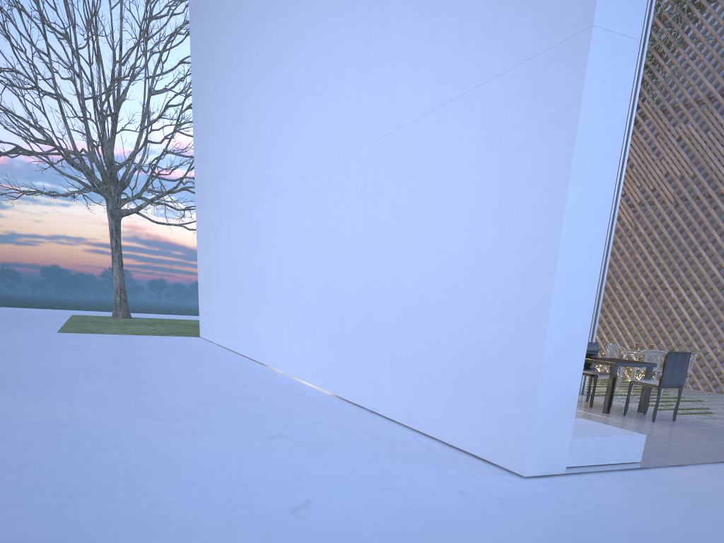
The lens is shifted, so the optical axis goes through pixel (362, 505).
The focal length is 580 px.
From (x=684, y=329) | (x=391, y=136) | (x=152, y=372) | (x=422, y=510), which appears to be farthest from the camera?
(x=684, y=329)

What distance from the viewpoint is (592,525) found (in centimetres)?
171

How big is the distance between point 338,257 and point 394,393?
3.73ft

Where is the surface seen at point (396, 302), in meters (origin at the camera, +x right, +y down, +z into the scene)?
(0.17, -1.03, 2.96)

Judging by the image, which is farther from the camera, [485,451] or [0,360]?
[0,360]

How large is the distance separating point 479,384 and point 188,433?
49.9 inches

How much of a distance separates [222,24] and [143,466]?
6.08 m

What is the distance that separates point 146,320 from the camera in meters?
13.1

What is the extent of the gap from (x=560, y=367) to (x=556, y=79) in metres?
0.90

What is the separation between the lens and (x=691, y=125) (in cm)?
523

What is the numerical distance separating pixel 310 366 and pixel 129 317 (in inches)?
437

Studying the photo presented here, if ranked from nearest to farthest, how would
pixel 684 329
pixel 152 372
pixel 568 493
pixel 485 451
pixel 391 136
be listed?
pixel 568 493, pixel 485 451, pixel 391 136, pixel 152 372, pixel 684 329

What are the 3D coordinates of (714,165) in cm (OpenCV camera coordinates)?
(309, -298, 510)

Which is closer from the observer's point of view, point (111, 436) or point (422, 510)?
point (422, 510)

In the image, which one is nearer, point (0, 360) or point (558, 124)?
point (558, 124)

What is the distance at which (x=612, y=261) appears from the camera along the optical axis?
605cm

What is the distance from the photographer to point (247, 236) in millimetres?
5603

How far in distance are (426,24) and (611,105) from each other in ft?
3.88

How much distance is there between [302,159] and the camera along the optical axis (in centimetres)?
405

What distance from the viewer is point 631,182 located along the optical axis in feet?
19.0

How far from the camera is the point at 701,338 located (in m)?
5.37

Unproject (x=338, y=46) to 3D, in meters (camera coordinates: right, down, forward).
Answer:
(-0.14, -2.64, 3.35)

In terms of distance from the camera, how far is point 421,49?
2.55 metres
